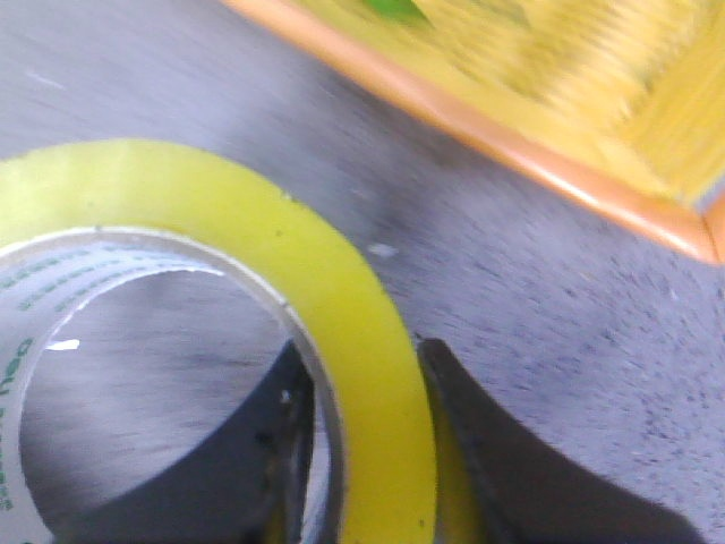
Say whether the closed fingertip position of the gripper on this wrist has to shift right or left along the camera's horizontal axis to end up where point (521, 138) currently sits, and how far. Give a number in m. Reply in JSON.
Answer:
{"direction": "right", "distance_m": 0.049}

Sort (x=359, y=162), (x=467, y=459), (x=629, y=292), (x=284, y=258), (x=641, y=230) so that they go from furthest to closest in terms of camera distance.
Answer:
1. (x=359, y=162)
2. (x=629, y=292)
3. (x=641, y=230)
4. (x=284, y=258)
5. (x=467, y=459)

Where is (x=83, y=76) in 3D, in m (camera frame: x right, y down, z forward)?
(-0.121, -0.075, 0.244)

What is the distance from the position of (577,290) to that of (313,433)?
6.64 inches

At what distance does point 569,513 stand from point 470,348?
6.55 inches

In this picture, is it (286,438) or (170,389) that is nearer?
(286,438)

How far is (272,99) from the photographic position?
0.245m

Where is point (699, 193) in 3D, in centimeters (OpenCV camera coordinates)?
(9.8, -1.6, 16.5)

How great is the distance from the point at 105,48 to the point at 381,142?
0.412 ft

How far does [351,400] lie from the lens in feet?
0.291

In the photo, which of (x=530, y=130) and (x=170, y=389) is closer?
(x=530, y=130)

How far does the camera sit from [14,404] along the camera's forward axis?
0.490ft

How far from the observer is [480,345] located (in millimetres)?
220

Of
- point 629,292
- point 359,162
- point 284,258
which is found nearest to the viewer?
point 284,258

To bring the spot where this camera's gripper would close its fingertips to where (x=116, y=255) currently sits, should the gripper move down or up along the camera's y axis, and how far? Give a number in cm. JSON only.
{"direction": "up", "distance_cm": 3.2}

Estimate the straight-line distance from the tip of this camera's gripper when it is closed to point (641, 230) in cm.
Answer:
10.4

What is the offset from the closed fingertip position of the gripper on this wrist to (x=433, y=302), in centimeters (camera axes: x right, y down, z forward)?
(2.9, -1.2, 10.9)

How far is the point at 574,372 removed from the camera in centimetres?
21.4

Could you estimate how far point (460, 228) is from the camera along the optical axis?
0.751ft

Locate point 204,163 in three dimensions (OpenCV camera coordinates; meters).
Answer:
(-0.027, -0.015, 0.095)

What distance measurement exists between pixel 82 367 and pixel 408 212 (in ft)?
0.498

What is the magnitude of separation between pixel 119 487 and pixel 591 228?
8.45 inches

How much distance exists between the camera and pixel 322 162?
0.242m

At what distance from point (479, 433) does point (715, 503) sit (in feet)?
0.580

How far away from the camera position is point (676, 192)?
0.166 m

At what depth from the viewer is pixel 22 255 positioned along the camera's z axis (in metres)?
0.095

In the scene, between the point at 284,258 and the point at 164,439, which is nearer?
the point at 284,258
